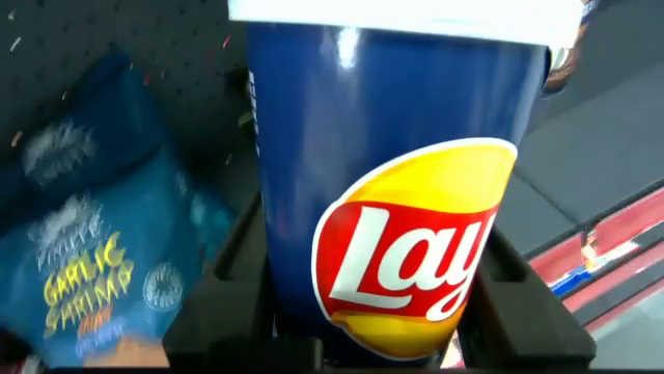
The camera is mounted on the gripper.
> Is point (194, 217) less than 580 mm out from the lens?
yes
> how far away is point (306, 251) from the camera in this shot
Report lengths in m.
About 0.063 m from the camera.
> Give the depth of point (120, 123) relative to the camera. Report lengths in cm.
About 32.8 cm from the camera.
